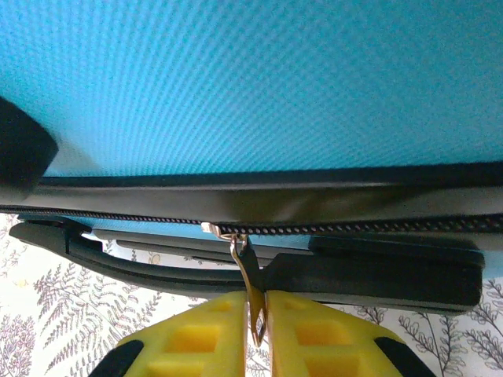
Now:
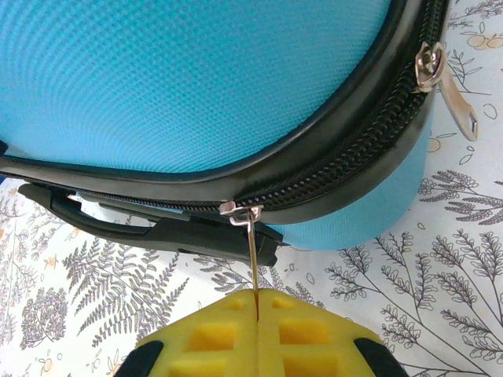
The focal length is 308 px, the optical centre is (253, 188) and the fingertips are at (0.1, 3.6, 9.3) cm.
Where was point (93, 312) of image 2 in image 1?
[64, 347]
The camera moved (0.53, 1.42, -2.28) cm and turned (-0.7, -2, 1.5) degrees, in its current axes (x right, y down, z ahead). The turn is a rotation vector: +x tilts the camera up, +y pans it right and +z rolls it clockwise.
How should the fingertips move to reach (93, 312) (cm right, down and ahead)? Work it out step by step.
Match in image 1: (64, 347)
Lens distortion: small
Without the rotation = (64, 347) rotated by (0.7, 2, -1.5) degrees = (84, 344)
Disparity in y = 344 − 312 = 32 px
Pixels from centre = 344 − 188 = 156 px
Depth = (focal length × move down − pixels from centre × move ahead) ÷ disparity = (308 × 1.42 − 156 × (-2.28)) ÷ 32 = (437.36 − (-355.68)) ÷ 32 = 793.04 ÷ 32 = 24.8 cm
Right of the camera ≈ -13.1 cm
Down from the camera ≈ 10.1 cm
From the fingertips = (right, down, depth) − fingertips = (-13.1, 10.1, 24.8) − (0.1, 3.6, 9.3) = (-13.2, 6.5, 15.5) cm
Between the fingers? no
